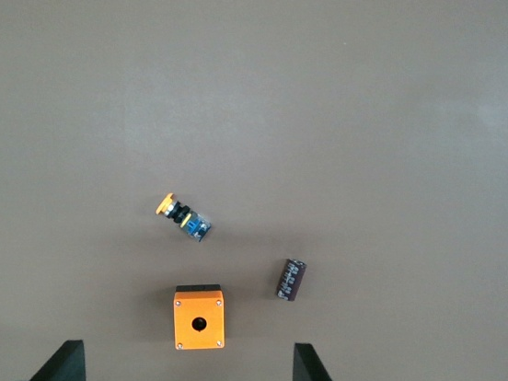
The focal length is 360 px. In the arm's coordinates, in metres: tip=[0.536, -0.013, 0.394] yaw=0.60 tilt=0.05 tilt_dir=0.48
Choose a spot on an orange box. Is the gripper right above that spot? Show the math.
Orange box: at (198, 304)
Where the gripper would land: (194, 233)
Error right in the image ≈ 0.003 m
Error up in the image ≈ -0.100 m
Image right, in the arm's axes = (cos(yaw), sin(yaw)) = (cos(0.60), sin(0.60)) = (0.825, 0.565)
Image up, in the arm's axes = (-sin(yaw), cos(yaw)) = (-0.565, 0.825)
Move = error right · image right + error up · image up = 0.003 · (0.825, 0.565) + (-0.100) · (-0.565, 0.825) = (0.059, -0.081) m
Target = tip + move = (0.536, -0.013) + (0.059, -0.081) = (0.595, -0.094) m
Distance to move = √(0.059² + (-0.081)²) = 0.100 m
Lined up (within 0.02 m)? 0.100 ≥ 0.02, so no
